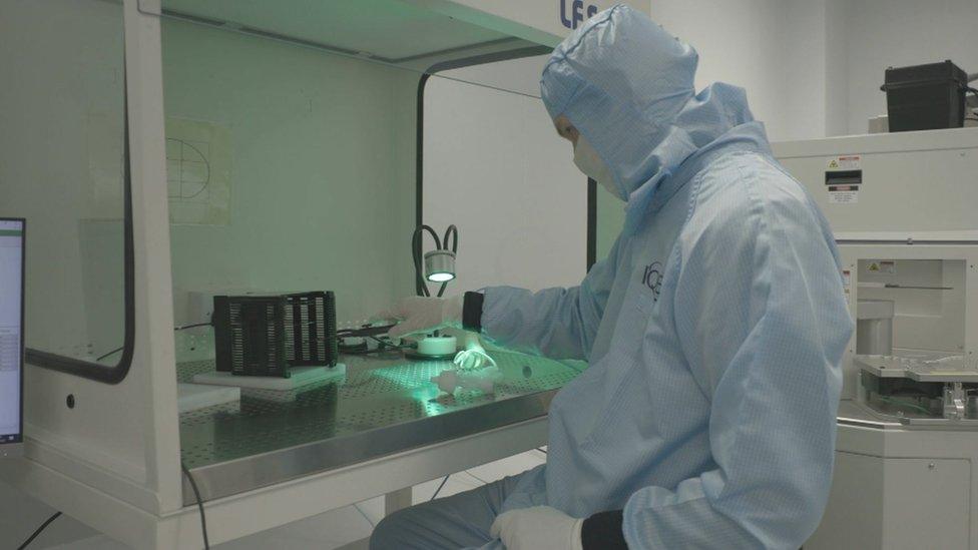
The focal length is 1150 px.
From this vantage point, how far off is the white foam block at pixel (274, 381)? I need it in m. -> The depth is 2.281 m.
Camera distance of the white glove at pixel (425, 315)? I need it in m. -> Approximately 2.585 m.
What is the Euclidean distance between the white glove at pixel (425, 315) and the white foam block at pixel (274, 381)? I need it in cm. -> The distance is about 43.2 cm.
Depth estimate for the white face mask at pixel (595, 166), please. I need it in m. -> About 2.106 m.
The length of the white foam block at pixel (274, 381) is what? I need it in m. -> around 0.305 m
